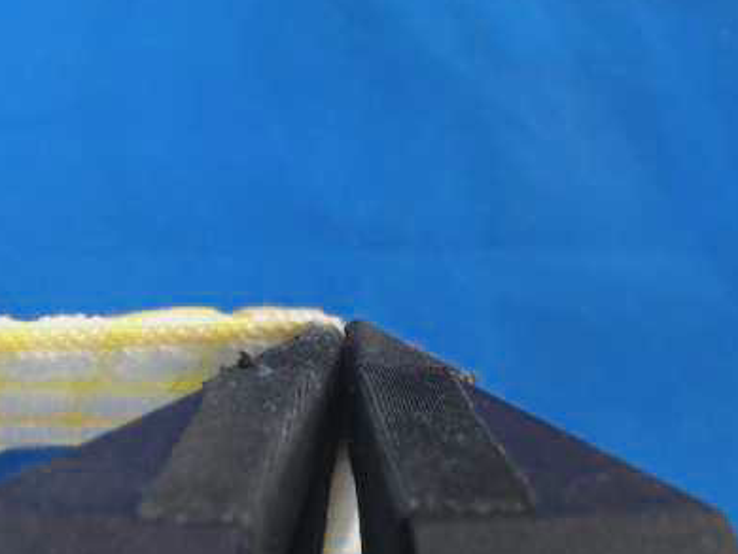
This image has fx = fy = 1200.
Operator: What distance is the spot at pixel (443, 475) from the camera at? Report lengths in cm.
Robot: Approx. 10.3 centimetres.
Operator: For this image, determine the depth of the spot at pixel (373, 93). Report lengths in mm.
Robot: Approx. 311 millimetres.
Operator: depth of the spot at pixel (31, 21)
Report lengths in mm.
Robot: Approx. 301 millimetres.
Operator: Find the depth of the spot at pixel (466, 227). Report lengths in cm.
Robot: Approx. 30.0 centimetres.
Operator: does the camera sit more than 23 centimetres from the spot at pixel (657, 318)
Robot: Yes.
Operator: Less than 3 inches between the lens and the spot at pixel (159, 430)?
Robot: No.
